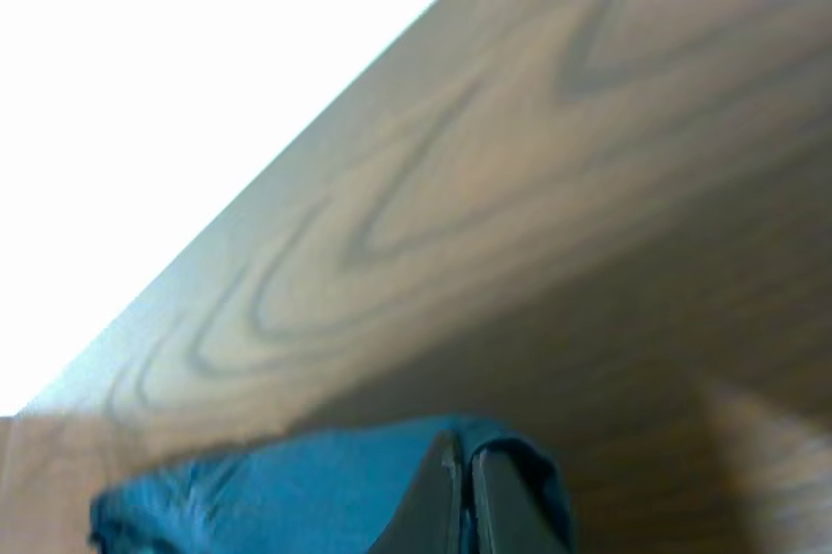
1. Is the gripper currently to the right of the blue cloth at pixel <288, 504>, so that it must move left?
Yes.
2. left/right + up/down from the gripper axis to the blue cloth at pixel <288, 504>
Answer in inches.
Left: 3.3 inches and down: 4.8 inches.
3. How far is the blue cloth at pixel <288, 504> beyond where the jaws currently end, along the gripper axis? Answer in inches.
4.0 inches.
